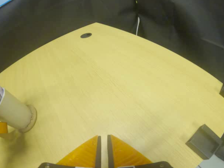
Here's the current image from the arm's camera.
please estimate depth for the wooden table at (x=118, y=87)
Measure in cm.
28.2 centimeters
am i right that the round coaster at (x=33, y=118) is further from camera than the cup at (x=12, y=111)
yes
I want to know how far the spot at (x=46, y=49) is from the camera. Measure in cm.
47.6 centimeters
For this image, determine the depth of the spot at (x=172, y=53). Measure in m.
0.343 meters
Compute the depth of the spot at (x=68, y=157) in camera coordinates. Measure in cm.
8.4 centimeters
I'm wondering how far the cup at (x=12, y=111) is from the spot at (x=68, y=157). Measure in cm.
18.1 centimeters
